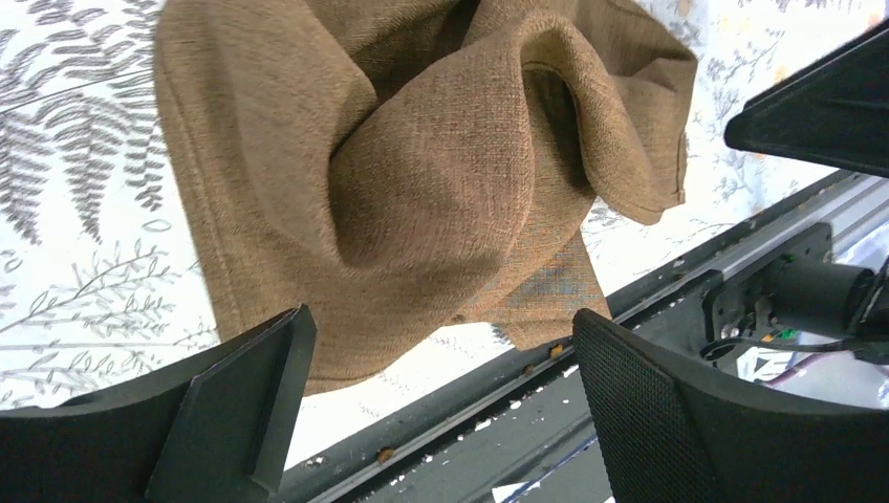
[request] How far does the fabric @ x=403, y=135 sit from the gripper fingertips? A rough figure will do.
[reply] 2 in
